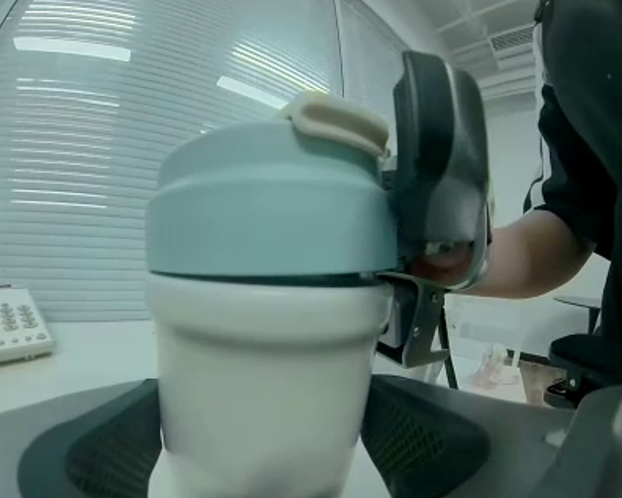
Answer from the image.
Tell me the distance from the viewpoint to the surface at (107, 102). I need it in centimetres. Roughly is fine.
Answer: The surface at (107, 102) has a depth from the camera of 36 centimetres.
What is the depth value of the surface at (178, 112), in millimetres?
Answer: From the lens, the surface at (178, 112) is about 477 millimetres away.
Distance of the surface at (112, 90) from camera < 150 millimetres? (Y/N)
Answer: N.
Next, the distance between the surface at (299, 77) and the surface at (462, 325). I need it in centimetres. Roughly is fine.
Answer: The segment joining the surface at (299, 77) and the surface at (462, 325) has a length of 162 centimetres.
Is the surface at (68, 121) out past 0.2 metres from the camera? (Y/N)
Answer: Y.
